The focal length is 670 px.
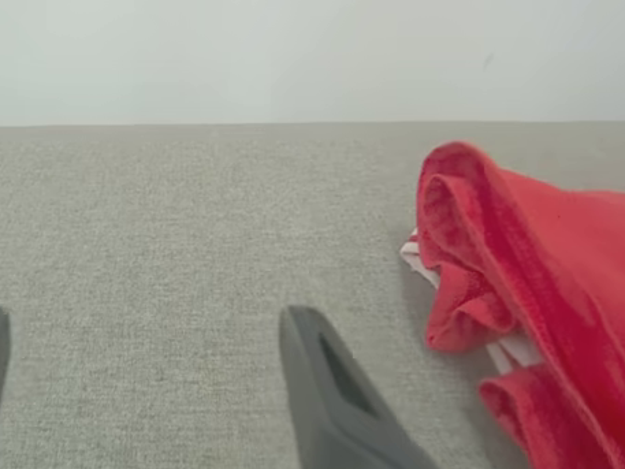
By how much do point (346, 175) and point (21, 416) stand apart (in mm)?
232

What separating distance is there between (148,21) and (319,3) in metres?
0.150

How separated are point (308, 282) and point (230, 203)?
7.8cm

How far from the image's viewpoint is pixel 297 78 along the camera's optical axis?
25.40 inches

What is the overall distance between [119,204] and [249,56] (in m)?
0.329

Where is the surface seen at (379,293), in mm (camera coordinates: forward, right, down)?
(285, 26, 24)

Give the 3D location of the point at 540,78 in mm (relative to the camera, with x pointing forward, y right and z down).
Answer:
(691, 201, -140)

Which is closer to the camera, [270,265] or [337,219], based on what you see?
[270,265]

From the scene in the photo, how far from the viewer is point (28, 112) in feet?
1.979

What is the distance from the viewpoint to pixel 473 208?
26.6 cm

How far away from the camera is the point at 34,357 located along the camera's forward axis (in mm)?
230

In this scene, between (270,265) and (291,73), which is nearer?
(270,265)

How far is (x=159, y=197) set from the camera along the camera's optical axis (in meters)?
0.344

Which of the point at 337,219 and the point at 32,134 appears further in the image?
the point at 32,134

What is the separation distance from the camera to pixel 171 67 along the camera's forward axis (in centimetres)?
61.6

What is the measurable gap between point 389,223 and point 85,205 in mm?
151

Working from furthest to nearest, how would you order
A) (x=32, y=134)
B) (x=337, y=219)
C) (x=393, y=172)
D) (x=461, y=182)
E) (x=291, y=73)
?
(x=291, y=73)
(x=32, y=134)
(x=393, y=172)
(x=337, y=219)
(x=461, y=182)

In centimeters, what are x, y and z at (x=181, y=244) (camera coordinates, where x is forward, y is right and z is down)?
(30.4, -6.0, 0.4)

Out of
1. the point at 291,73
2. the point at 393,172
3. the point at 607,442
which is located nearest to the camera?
the point at 607,442

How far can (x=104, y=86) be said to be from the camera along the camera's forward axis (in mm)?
610

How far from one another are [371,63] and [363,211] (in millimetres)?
339

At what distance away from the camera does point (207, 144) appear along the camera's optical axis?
429 mm

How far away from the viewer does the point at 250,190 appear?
360 mm
